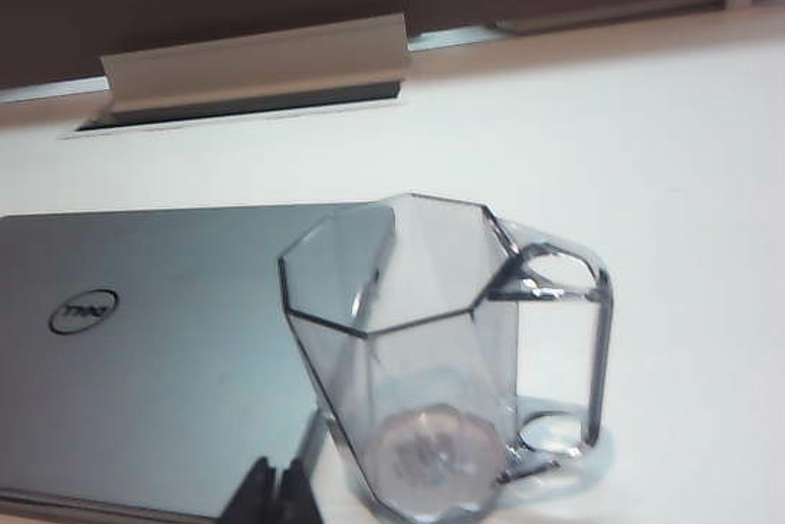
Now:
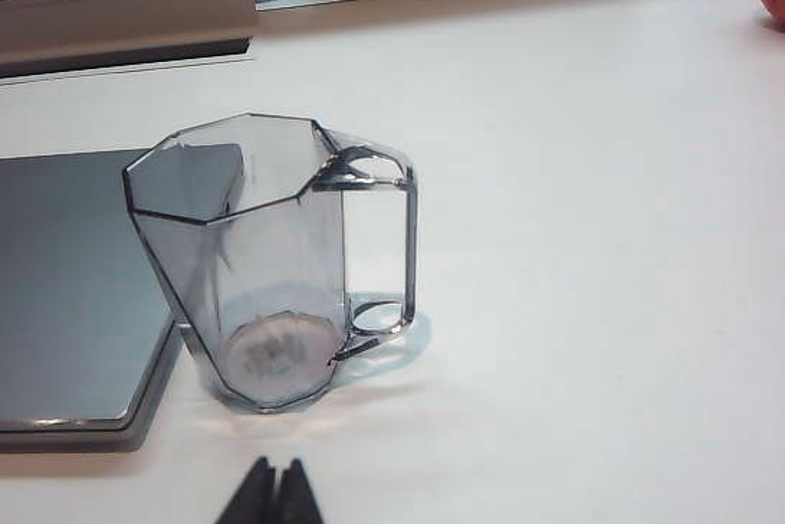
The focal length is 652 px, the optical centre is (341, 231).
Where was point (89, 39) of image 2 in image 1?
[246, 83]
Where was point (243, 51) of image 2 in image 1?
[394, 95]
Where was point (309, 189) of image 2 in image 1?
[483, 300]
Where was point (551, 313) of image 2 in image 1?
[769, 441]
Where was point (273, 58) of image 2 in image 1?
[427, 102]
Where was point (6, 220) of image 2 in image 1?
[163, 277]
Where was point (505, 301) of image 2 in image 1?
[708, 419]
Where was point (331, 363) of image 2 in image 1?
[495, 485]
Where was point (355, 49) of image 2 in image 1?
[515, 94]
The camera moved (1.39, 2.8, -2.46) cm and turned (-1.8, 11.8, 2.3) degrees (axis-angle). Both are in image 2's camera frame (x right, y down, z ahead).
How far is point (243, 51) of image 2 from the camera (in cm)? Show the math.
Same point in image 1: (394, 95)
Lens distortion: small
Corrected for the turn = (394, 95) rotated by (1.8, -11.8, -2.3) degrees = (253, 73)
Disparity in y = 73 - 51 = 22 px
Pixels from centre = 73 - 231 = -158 px
Depth = (focal length * move down - pixels from centre * move ahead) / disparity = (652 * 2.8 - (-158) * (-2.46)) / 22 = (1825.6 - 388.68) / 22 = 1436.92 / 22 = 65.3 cm
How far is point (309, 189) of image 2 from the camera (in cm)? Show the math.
Same point in image 1: (483, 300)
Lens distortion: small
Corrected for the turn = (483, 300) rotated by (1.8, -11.8, -2.3) degrees = (349, 275)
Disparity in y = 275 - 189 = 86 px
Pixels from centre = 275 - 231 = 44 px
Depth = (focal length * move down - pixels from centre * move ahead) / disparity = (652 * 2.8 - 44 * (-2.46)) / 86 = (1825.6 - (-108.24)) / 86 = 1933.84 / 86 = 22.5 cm
